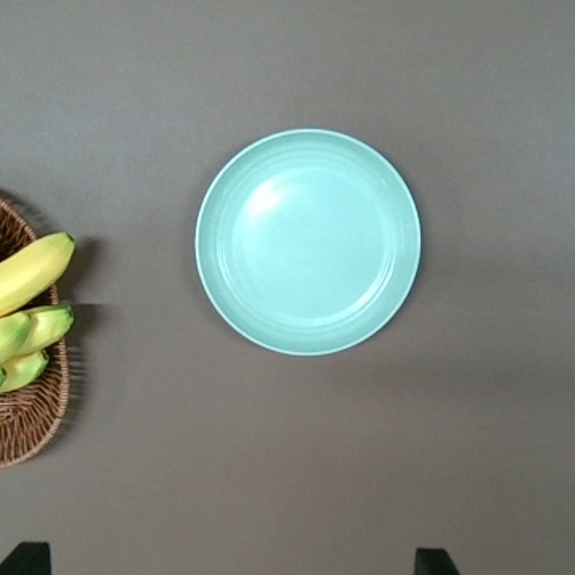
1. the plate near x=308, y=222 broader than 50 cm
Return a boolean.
False
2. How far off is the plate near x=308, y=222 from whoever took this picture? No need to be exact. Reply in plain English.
Depth: 56 cm.
